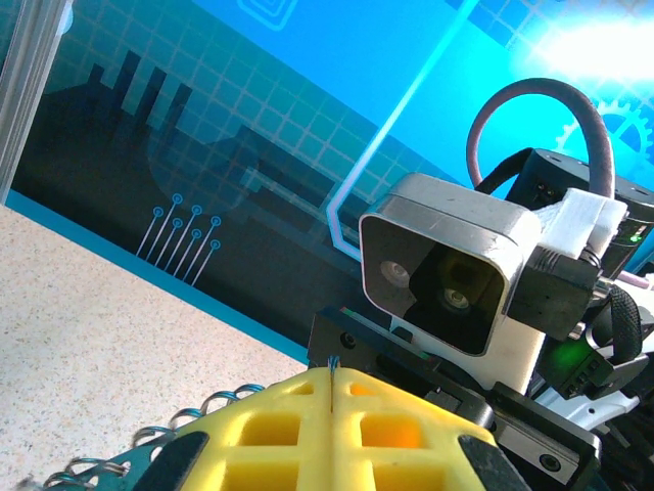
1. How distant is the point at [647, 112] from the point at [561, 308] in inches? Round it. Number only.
27
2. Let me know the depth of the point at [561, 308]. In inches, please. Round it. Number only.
4
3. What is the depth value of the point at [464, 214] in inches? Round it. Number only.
4
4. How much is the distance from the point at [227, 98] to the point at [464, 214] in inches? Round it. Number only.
23
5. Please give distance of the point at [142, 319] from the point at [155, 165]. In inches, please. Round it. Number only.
10
